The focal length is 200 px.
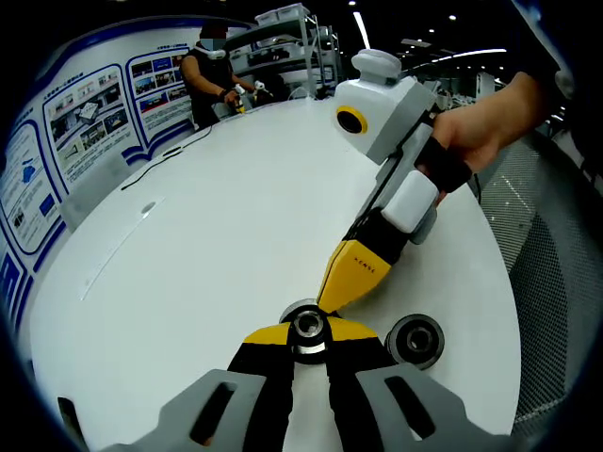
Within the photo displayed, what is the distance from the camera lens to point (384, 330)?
0.128 meters

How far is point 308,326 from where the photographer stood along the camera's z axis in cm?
13.0

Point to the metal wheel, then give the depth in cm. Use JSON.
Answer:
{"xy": [309, 325], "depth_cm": 13.0}

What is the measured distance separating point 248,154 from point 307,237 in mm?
325

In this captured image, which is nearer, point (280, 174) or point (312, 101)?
point (280, 174)

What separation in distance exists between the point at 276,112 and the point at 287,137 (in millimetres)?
590

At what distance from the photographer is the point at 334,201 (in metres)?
0.252

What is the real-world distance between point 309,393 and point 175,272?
0.624ft

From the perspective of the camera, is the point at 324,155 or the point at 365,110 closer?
the point at 365,110

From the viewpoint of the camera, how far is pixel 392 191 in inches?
3.80

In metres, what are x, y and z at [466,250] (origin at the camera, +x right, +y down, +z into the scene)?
(0.174, 0.021, 0.164)

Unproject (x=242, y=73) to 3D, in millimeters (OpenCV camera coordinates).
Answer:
(-819, -2024, 1878)

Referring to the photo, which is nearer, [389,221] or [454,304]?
[389,221]

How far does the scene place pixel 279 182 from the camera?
0.309 metres

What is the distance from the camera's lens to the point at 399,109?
0.326 feet

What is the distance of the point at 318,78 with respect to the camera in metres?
2.426

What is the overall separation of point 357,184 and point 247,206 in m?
0.160

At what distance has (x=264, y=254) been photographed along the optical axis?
200 mm
